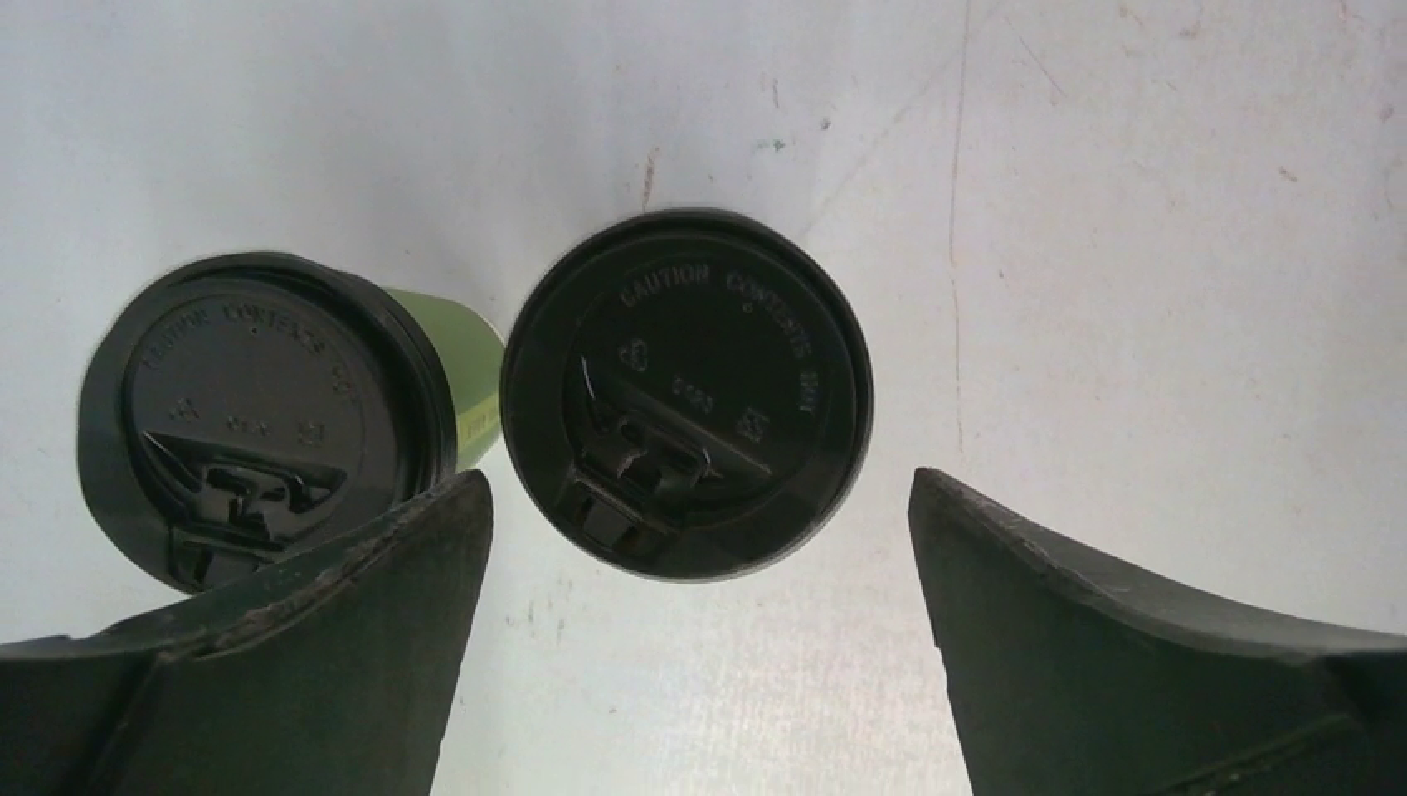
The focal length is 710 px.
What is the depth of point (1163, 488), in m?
0.276
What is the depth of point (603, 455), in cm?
16.1
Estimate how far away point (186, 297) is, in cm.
16.0
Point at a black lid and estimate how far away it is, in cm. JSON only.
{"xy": [686, 390], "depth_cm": 15.8}
